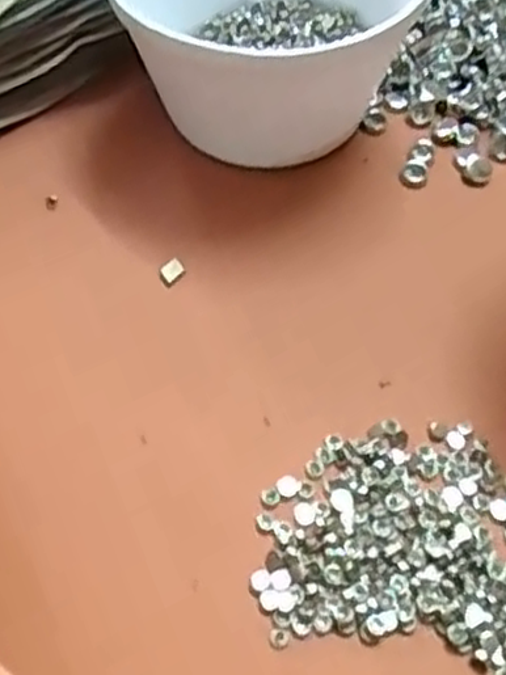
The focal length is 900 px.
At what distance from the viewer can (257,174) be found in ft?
1.239

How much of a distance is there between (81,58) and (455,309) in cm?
19.2

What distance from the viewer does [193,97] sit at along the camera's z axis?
0.350m

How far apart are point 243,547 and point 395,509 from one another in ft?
0.164

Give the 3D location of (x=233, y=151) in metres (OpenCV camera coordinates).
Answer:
(-0.008, -0.077, 0.371)

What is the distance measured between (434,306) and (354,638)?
0.414 feet

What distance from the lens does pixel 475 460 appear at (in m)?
0.310

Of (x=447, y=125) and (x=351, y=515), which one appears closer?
(x=351, y=515)

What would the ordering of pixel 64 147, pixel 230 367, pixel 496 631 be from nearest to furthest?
pixel 496 631
pixel 230 367
pixel 64 147

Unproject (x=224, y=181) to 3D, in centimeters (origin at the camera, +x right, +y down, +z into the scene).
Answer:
(-1.2, -6.5, 37.5)

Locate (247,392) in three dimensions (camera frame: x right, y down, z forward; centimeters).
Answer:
(-0.2, 1.9, 31.8)

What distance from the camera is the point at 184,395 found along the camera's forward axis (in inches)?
12.37

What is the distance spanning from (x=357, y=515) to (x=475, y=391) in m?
0.067

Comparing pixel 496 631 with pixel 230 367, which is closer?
pixel 496 631

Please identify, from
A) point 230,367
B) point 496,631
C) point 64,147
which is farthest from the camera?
point 64,147

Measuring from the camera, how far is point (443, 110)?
39.7cm

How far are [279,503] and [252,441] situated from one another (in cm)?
2.4

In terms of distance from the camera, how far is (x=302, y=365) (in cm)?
32.6

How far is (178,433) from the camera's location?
12.07 inches

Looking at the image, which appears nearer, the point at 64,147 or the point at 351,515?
the point at 351,515

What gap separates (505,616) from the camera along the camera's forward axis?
0.920 ft

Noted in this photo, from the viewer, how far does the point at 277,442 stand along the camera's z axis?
1.018ft

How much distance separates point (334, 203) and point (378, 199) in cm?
1.8
